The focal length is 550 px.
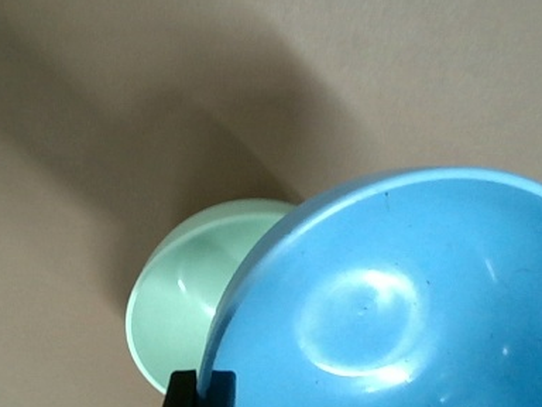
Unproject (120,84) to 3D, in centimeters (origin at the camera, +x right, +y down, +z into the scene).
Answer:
(-7.8, -6.1, 27.6)

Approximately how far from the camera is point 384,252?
0.590 feet

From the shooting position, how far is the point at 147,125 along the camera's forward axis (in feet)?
0.946

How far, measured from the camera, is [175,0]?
0.859ft

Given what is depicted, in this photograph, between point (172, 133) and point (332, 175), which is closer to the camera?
point (172, 133)

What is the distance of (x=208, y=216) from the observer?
0.267m

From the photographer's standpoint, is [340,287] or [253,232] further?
[253,232]

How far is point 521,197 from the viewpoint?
14.9 cm

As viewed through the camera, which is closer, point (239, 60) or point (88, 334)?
point (239, 60)

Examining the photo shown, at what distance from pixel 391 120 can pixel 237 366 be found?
0.180m

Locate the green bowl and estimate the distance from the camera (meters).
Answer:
(191,288), 0.315 meters

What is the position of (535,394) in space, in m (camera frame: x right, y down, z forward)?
(0.083, 0.060, 0.177)

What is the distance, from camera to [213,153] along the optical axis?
0.986ft

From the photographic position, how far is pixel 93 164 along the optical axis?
29.4cm

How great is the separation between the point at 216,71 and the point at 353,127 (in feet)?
0.268

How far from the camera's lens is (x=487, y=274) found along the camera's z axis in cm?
17.7

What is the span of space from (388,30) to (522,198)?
161 millimetres

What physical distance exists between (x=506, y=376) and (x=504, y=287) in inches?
1.25
